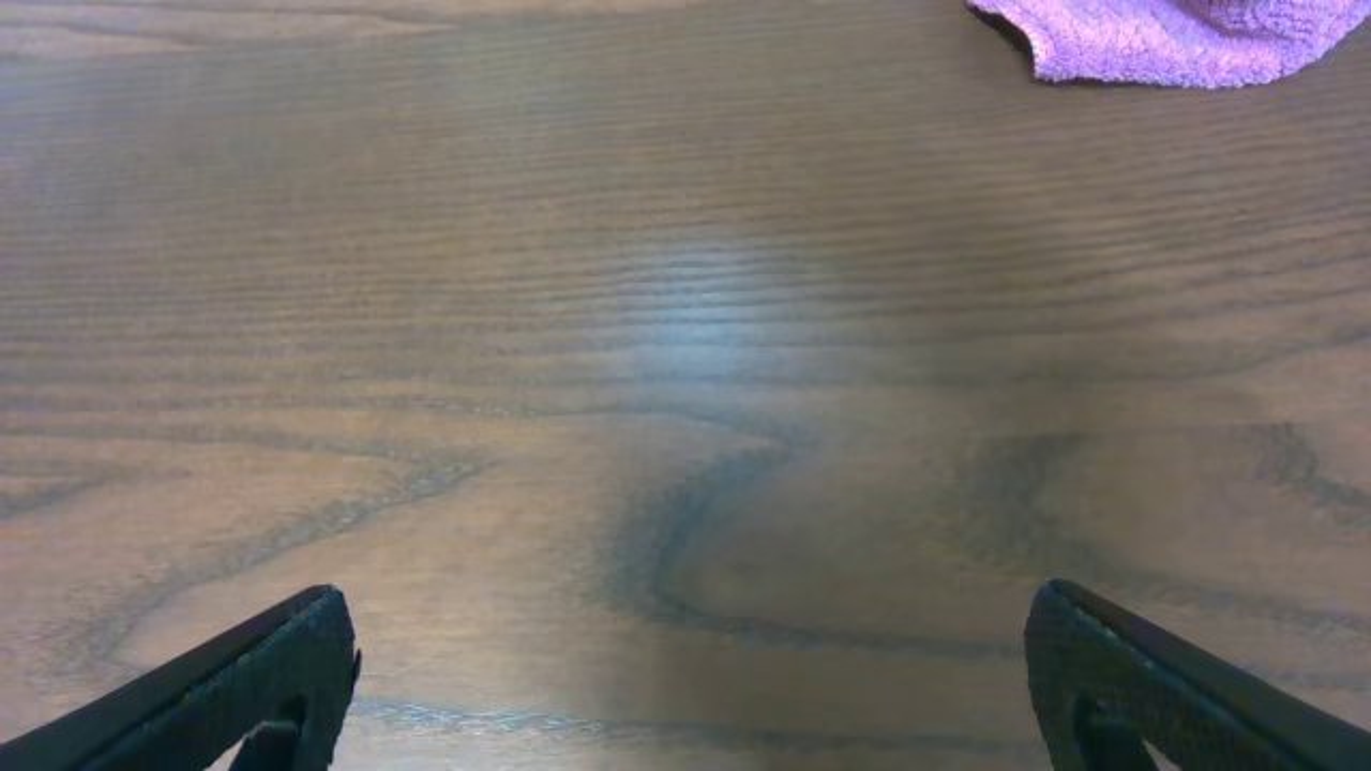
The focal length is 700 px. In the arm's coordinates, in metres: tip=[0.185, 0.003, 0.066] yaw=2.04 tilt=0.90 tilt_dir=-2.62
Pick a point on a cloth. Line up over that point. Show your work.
Cloth: at (1211, 43)
Going straight down, the gripper lands at: (701, 679)
Error right in the picture ≈ 0.171 m
Error up in the picture ≈ 0.192 m
Picture right, in the arm's axes = (cos(yaw), sin(yaw)) = (cos(2.04), sin(2.04)) = (-0.452, 0.892)
Picture up, in the arm's axes = (-sin(yaw), cos(yaw)) = (-0.892, -0.452)
Move = error right × picture right + error up × picture up = 0.171 × (-0.452, 0.892) + 0.192 × (-0.892, -0.452) = (-0.249, 0.066) m
Target = tip + move = (0.185, 0.003) + (-0.249, 0.066) = (-0.064, 0.069) m
Distance to move = √((-0.249)² + 0.066²) = 0.258 m
Lined up already (within 0.02 m)? 0.258 ≥ 0.02, so no
